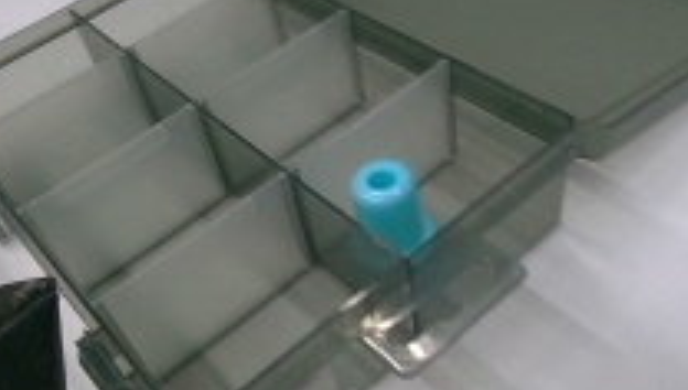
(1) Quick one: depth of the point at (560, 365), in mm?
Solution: Maybe 192 mm.
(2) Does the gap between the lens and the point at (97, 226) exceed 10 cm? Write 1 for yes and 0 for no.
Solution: 1
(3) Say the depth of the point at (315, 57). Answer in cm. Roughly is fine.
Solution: Around 26 cm.
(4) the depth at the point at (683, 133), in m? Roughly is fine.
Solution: It's 0.25 m away.
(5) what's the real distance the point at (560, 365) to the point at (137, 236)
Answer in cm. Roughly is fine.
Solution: Close to 14 cm.
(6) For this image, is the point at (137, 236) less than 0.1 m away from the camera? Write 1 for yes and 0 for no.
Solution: 0
